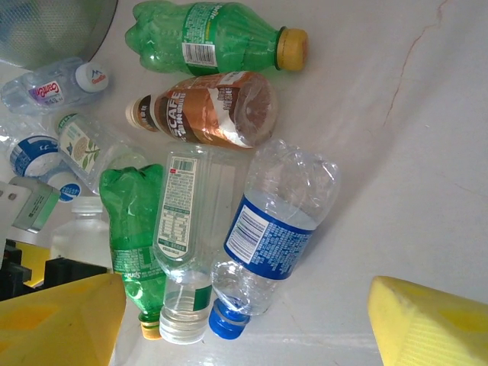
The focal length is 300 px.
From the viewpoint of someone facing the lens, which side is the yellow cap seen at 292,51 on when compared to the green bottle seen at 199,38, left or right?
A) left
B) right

A) left

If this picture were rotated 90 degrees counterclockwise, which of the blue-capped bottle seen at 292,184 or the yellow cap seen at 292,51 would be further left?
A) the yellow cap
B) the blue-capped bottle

A) the yellow cap

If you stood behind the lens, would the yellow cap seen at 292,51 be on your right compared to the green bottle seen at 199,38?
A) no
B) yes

B) yes

